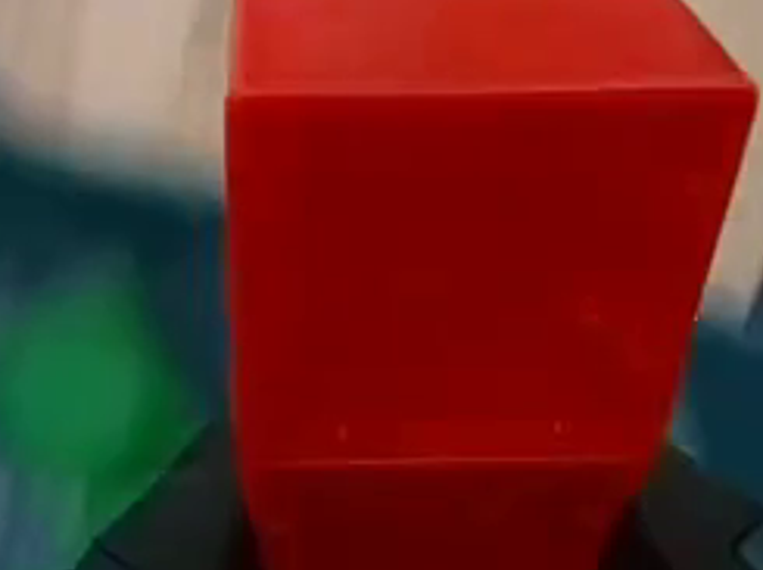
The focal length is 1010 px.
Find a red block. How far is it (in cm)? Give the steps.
Position in the image: (474, 238)
Endpoints: (232, 317), (689, 317)
Apparent span = 689 - 232 = 457 px
Real span ≈ 3.2 cm
Depth = focal length · real span / apparent span = 1010 · 3.2 / 457 = 7.1 cm
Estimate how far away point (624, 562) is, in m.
0.073
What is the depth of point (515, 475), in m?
0.077
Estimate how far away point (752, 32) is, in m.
0.232
